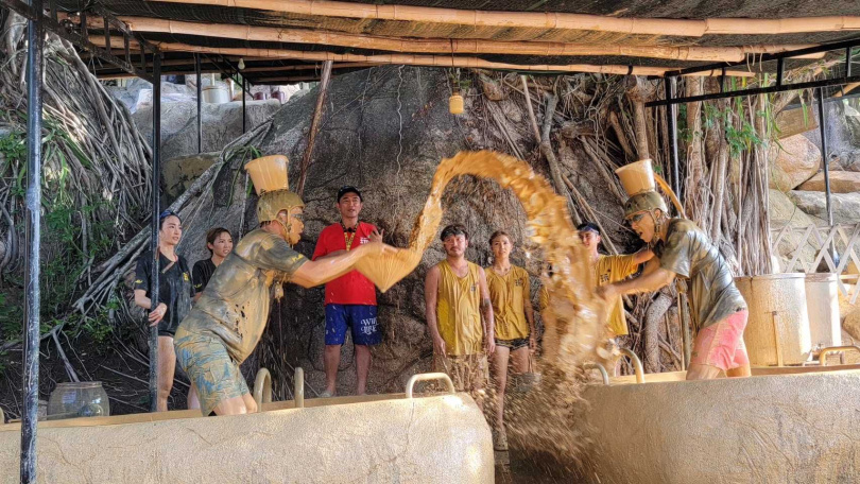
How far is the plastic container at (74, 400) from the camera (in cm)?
446.9
